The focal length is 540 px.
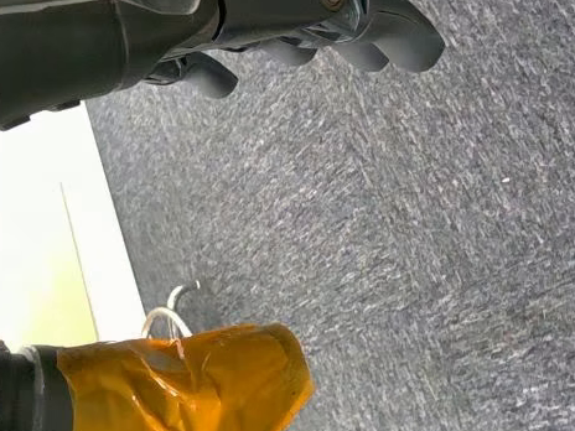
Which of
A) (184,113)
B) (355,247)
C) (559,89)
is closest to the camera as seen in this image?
(559,89)

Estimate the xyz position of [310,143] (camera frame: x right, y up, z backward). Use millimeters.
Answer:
(36, 113, -826)

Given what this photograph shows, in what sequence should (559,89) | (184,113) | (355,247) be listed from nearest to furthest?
(559,89) → (355,247) → (184,113)

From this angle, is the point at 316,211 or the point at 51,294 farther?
the point at 51,294

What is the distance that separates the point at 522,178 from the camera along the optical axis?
0.579 m

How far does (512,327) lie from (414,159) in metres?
0.233

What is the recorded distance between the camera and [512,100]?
578 mm

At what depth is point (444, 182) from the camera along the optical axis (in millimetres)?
652

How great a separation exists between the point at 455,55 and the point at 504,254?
0.241m

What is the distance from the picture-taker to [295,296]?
2.882ft

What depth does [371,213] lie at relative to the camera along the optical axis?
2.445 ft

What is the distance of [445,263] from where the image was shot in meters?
0.663

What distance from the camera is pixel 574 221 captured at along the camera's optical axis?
541 mm

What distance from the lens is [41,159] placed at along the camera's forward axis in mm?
1233

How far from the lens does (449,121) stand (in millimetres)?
641

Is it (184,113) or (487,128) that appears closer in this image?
(487,128)

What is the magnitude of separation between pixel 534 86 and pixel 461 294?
0.838 feet

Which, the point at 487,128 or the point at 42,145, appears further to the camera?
the point at 42,145

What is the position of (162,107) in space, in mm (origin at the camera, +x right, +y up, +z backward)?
(-271, 237, -1160)

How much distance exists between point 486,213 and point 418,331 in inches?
7.34

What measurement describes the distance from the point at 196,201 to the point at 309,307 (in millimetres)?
361

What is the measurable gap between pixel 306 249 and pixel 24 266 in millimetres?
640

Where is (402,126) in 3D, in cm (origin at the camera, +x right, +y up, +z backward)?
(15.0, 11.6, -69.2)
